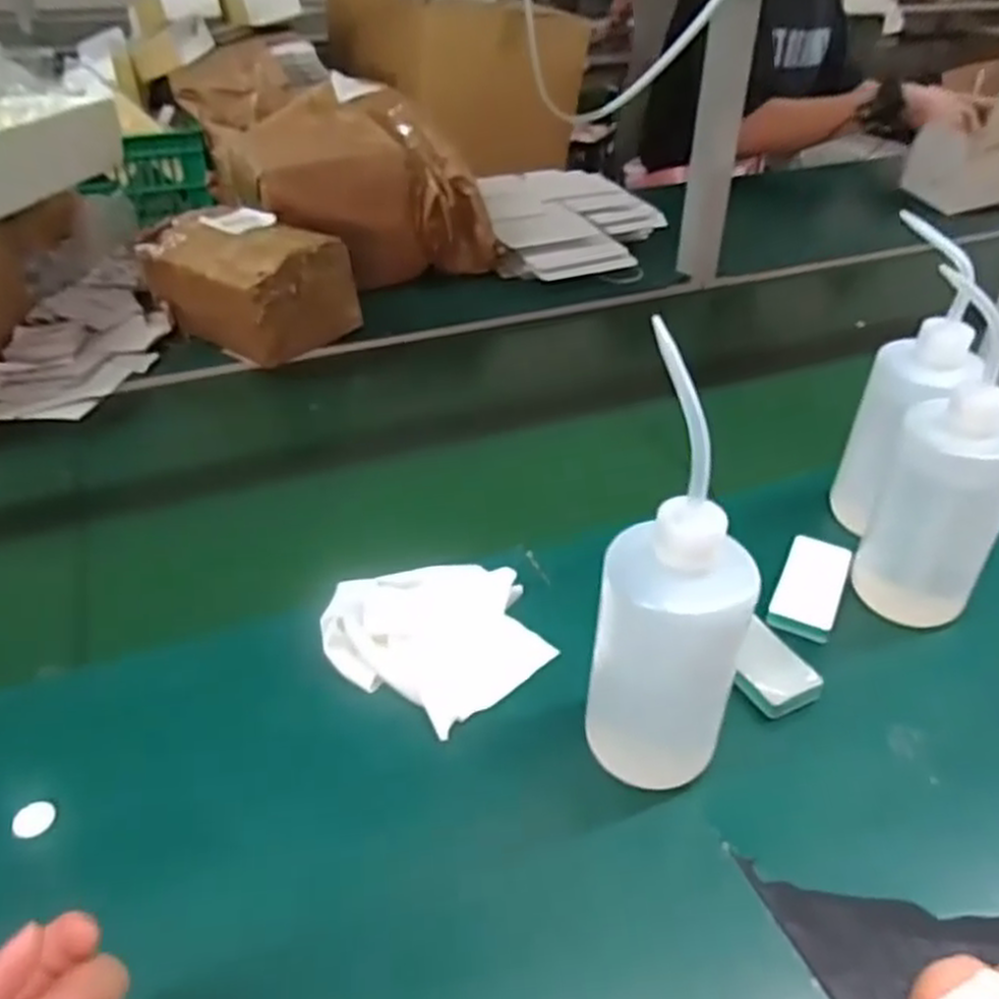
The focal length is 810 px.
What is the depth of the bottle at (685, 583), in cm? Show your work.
Endpoints: (682, 356), (601, 765)
Real size: about 21.3 cm
Size in the image = sqrt((682 - 601)^2 + (765 - 356)^2) = 417 px
Distance from the camera = focal length * real size / size in the image = 810 * 21.3 / 417 = 41.4 cm
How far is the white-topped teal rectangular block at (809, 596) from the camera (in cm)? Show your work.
Endpoints: (825, 541), (794, 635)
Real size: about 7.1 cm
Size in the image = sqrt((825 - 794)^2 + (635 - 541)^2) = 99 px
Distance from the camera = focal length * real size / size in the image = 810 * 7.1 / 99 = 58.1 cm
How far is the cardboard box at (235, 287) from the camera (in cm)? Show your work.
Endpoints: (136, 251), (362, 313)
Real size: about 26.4 cm
Size in the image = sqrt((362 - 136)^2 + (313 - 251)^2) = 234 px
Distance from the camera = focal length * real size / size in the image = 810 * 26.4 / 234 = 91.4 cm
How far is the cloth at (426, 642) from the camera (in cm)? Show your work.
Endpoints: (323, 651), (559, 653)
Real size: about 15.5 cm
Size in the image = sqrt((559 - 323)^2 + (653 - 651)^2) = 236 px
Distance from the camera = focal length * real size / size in the image = 810 * 15.5 / 236 = 53.2 cm
